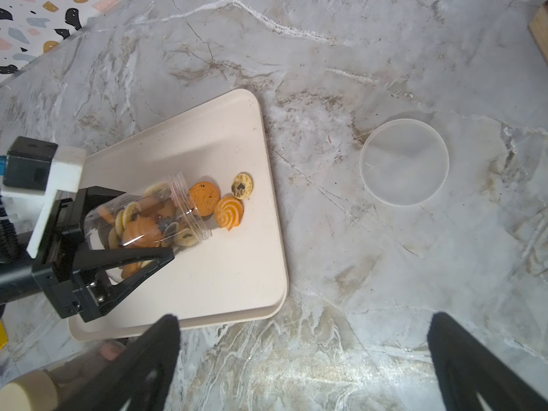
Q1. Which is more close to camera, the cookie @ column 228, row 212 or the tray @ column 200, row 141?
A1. The cookie

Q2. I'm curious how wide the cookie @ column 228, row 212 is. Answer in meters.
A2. Roughly 0.035 m

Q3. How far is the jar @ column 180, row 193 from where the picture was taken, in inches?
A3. Roughly 11.1 in

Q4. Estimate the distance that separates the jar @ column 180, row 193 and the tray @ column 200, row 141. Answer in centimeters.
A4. Roughly 10.9 cm

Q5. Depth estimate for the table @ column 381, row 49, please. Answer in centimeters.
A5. Roughly 29.8 cm

